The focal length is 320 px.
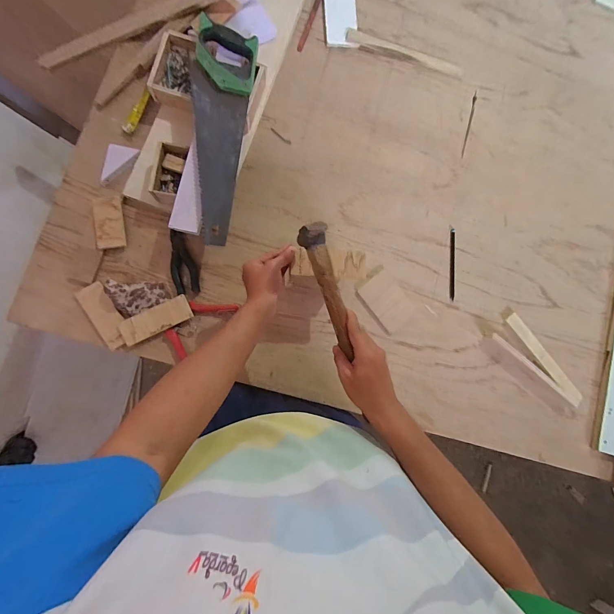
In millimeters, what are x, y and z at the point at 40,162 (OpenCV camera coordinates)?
(-801, -436, 977)

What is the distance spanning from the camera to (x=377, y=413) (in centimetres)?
42.2

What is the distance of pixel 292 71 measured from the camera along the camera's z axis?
0.720 meters

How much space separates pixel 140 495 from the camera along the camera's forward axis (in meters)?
0.274

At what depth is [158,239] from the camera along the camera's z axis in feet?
2.177

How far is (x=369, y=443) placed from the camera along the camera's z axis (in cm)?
43.2

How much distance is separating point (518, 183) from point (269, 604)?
921mm

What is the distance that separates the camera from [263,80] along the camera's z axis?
2.213 ft

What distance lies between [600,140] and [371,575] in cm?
109.4

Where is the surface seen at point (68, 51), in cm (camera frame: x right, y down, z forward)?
(-53.1, -57.1, 72.0)

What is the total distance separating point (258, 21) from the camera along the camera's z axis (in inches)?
27.62

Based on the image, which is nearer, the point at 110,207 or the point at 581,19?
the point at 110,207

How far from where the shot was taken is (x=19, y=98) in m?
0.938

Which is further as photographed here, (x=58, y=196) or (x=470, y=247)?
(x=470, y=247)

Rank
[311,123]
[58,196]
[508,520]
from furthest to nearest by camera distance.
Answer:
1. [508,520]
2. [311,123]
3. [58,196]

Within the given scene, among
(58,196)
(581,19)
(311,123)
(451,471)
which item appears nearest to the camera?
(451,471)

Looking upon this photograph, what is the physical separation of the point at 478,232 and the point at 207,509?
0.767m

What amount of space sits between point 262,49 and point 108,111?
0.356 m

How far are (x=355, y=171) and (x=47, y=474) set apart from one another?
71.6 centimetres

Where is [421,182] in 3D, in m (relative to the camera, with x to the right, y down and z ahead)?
(0.269, -0.293, 0.735)

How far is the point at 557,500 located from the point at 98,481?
1954 mm

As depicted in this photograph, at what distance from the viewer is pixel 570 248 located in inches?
30.13

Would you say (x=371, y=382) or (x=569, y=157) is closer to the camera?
(x=371, y=382)
